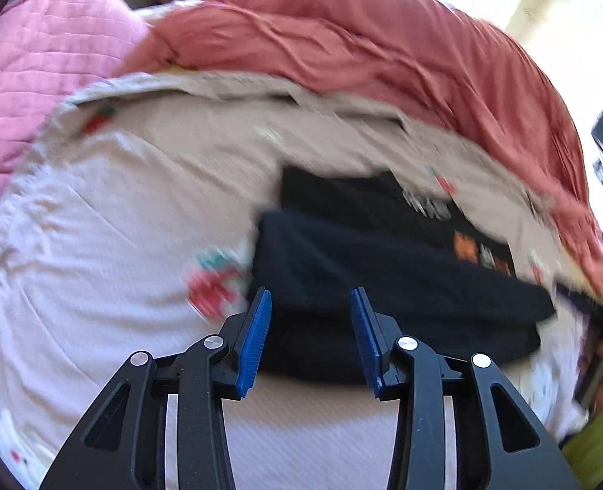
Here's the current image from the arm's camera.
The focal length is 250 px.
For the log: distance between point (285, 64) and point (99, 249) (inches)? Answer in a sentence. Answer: The segment joining point (285, 64) and point (99, 249) has a length of 15.9 inches.
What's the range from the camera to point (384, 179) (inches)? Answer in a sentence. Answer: Point (384, 179) is at a depth of 12.6 inches.
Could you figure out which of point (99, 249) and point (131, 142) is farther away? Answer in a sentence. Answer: For point (99, 249) versus point (131, 142), the deeper object is point (131, 142).
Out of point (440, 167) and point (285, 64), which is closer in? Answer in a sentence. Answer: Of point (285, 64) and point (440, 167), the one nearer the lens is point (285, 64).
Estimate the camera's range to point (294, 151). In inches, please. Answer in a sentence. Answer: Seen from the camera, point (294, 151) lies at a depth of 12.6 inches.
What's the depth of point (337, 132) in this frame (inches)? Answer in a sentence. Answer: Point (337, 132) has a depth from the camera of 15.0 inches.
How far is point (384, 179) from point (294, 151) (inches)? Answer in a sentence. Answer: As the crow flies, point (384, 179) to point (294, 151) is 5.0 inches.
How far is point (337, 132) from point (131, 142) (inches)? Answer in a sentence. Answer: distance from point (337, 132) to point (131, 142) is roughly 12.1 inches
